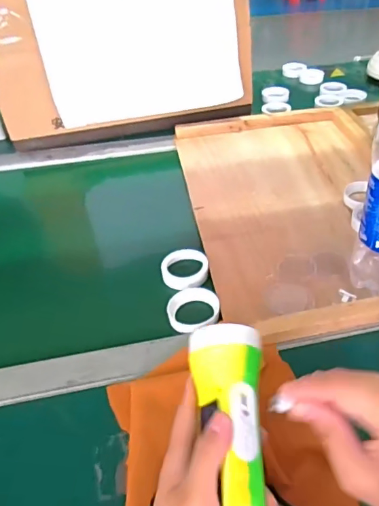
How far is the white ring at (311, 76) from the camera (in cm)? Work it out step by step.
Edges: (299, 76), (324, 76)
Real size: about 5.6 cm
Size in pixels = 324 - 299 = 25 px
Focal length: about 460 px
Distance = focal length * real size / size in pixels = 460 * 5.6 / 25 = 103.0 cm
